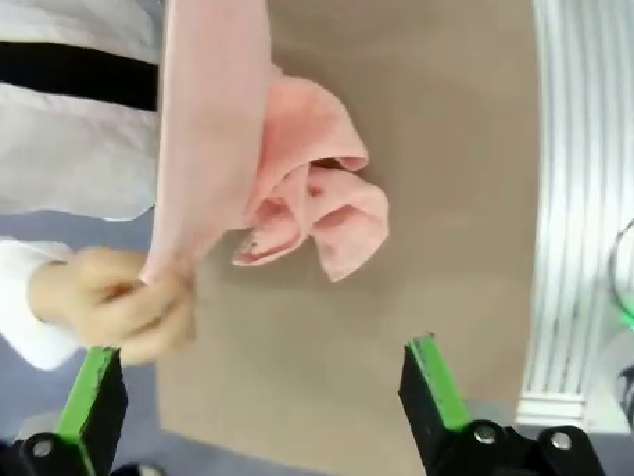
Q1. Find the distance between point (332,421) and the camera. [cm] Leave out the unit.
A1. 73.7

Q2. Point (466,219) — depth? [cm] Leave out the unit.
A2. 64.8

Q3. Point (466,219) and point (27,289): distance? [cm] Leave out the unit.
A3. 52.6

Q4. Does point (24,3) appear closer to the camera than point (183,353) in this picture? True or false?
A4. True.

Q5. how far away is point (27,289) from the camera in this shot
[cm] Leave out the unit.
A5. 39.7

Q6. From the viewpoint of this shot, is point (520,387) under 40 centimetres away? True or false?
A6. False.

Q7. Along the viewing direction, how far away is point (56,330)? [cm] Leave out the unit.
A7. 40.6

